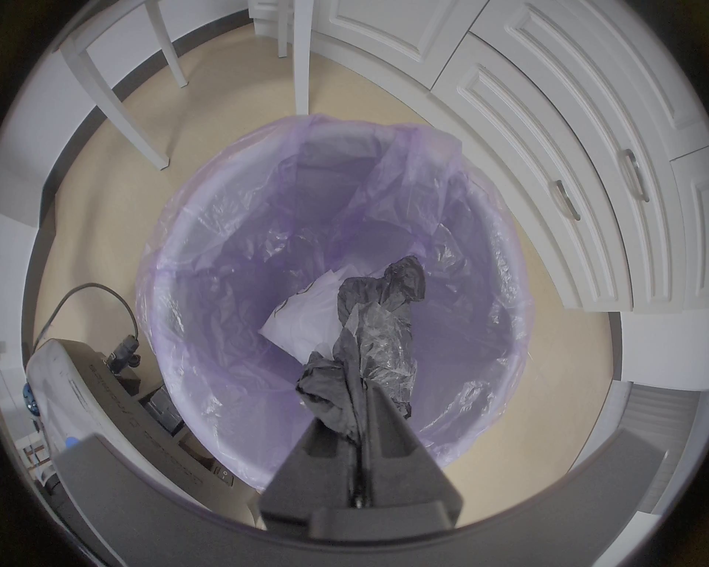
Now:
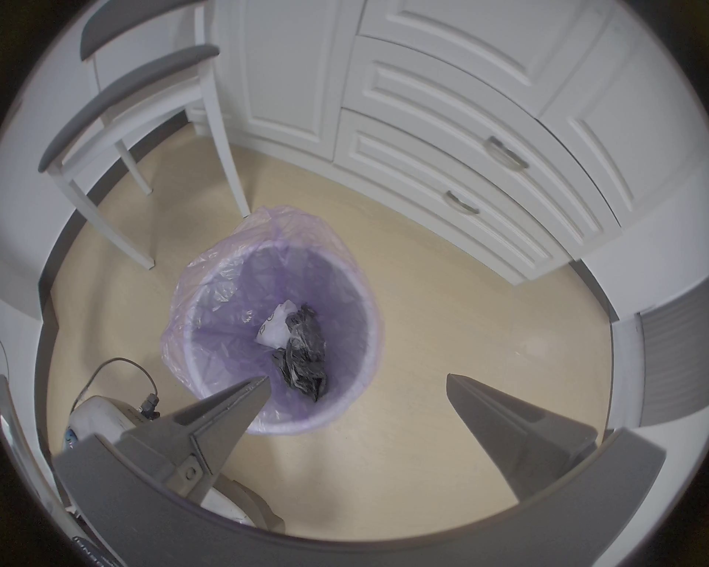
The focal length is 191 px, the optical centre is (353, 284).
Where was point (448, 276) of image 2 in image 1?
hidden
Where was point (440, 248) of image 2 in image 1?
[518, 239]
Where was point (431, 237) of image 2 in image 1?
[513, 223]
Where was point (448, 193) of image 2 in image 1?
[557, 182]
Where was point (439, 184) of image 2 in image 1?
[553, 168]
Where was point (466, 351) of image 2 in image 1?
hidden
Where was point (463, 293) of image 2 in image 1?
hidden
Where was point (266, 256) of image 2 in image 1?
[367, 157]
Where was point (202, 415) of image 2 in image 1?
on the gripper
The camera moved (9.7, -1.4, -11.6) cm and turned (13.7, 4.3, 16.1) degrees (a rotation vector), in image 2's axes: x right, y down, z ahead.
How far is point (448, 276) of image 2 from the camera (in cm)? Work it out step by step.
Match in image 1: hidden, so can't triangulate
Estimated depth: about 56.8 cm
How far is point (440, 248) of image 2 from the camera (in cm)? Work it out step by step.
Match in image 1: (518, 239)
Lens distortion: too large to triangulate
Estimated depth: about 60.4 cm
